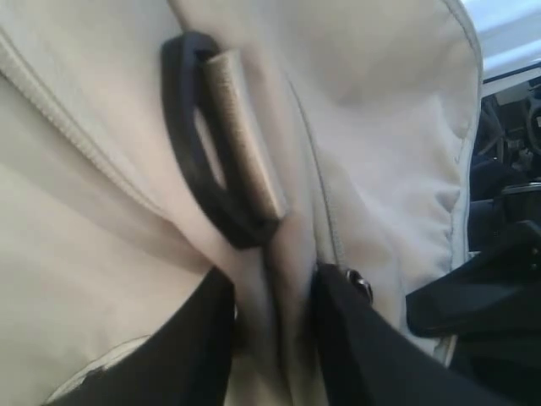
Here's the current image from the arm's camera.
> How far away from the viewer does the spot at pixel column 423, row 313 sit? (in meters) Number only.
0.190
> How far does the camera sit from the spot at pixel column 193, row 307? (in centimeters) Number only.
9.1
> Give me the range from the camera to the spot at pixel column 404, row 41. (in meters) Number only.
0.314
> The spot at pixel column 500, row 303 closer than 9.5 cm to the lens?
No.
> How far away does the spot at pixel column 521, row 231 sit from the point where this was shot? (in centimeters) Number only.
20.3
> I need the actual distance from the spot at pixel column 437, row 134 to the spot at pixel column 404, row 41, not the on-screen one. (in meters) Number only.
0.074
